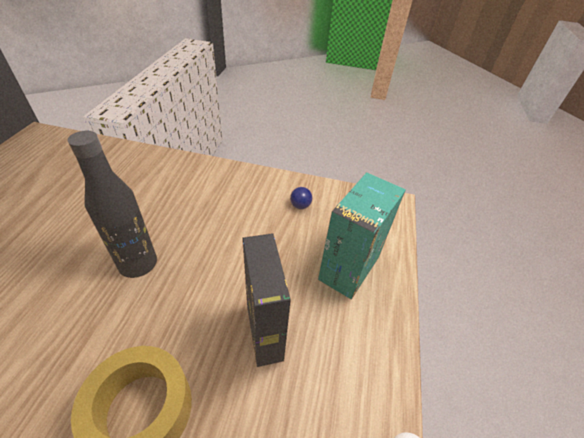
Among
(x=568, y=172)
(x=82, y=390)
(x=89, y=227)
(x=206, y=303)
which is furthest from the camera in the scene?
(x=568, y=172)

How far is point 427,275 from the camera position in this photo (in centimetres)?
163.9

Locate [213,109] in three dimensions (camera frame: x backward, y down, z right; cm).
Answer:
(-204.9, -65.6, -46.9)

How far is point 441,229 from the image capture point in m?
1.856

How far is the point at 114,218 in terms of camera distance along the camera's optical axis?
17.17 inches

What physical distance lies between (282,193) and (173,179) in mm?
223

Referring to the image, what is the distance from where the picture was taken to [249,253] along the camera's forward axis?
1.232 ft

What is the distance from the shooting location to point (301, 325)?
19.30 inches

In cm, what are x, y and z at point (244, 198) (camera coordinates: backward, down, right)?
(-66.6, -4.0, -9.3)

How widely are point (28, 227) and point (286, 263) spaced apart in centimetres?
44.5

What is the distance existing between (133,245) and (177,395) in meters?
0.213

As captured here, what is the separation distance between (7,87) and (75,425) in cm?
72.7

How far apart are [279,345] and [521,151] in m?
2.688

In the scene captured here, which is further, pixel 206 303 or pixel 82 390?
pixel 206 303

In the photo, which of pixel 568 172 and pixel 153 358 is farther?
pixel 568 172

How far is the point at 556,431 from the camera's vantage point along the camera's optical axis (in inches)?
47.49

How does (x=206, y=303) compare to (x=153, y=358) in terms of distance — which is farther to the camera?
(x=206, y=303)

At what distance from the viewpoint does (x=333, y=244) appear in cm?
47.0

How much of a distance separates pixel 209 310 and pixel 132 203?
0.603 feet

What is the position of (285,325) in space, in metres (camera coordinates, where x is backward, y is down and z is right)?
(-0.377, 0.117, -0.007)

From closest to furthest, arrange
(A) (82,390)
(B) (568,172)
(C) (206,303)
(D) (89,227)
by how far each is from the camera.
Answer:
(A) (82,390) → (C) (206,303) → (D) (89,227) → (B) (568,172)

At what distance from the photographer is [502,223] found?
1.916m

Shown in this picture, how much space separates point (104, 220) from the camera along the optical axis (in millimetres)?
434
